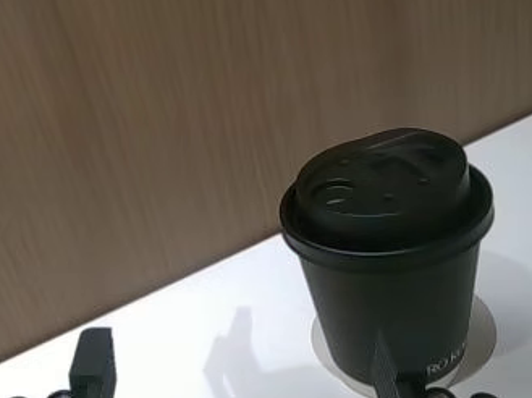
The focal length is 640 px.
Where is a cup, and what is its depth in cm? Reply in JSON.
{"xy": [387, 214], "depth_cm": 24.4}
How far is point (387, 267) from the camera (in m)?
0.245
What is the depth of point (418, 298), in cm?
25.6
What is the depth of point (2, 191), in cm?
35.6
